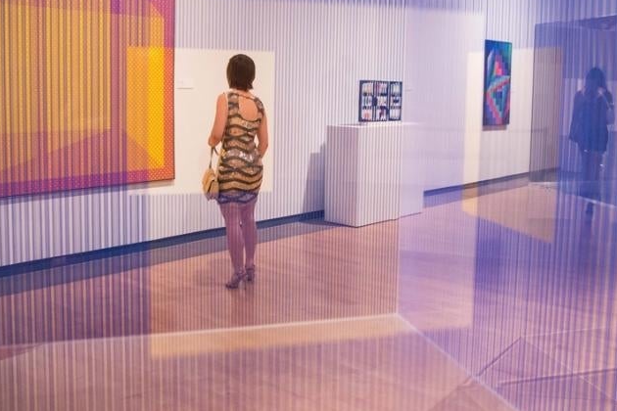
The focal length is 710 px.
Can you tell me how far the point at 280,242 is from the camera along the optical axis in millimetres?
3401

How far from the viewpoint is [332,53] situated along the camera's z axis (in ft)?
10.5

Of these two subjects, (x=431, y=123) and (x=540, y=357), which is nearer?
(x=540, y=357)

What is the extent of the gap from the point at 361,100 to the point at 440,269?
1.05 m

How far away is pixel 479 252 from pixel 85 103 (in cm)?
179

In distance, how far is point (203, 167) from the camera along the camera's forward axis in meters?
2.96

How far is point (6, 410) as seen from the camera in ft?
9.65

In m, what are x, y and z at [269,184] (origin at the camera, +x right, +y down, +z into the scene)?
(-0.17, -0.09, 3.15)

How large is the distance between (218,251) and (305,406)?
75 cm

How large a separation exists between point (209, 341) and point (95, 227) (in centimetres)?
113

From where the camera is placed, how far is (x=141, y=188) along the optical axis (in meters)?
2.69

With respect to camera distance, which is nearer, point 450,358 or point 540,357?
point 540,357

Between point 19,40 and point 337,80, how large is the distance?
1516 millimetres

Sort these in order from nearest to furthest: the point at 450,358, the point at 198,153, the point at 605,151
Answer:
the point at 605,151 → the point at 198,153 → the point at 450,358

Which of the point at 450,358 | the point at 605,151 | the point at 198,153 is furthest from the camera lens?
the point at 450,358

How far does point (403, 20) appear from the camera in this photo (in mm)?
3453

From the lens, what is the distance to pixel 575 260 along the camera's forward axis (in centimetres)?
259

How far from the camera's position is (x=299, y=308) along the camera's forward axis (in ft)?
11.7

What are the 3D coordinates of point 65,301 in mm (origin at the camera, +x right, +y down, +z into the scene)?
(-875, 344, 2702)

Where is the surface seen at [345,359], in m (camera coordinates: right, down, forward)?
(0.18, 0.75, 3.52)

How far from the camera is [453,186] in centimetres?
334

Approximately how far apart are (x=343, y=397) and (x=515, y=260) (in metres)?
0.96
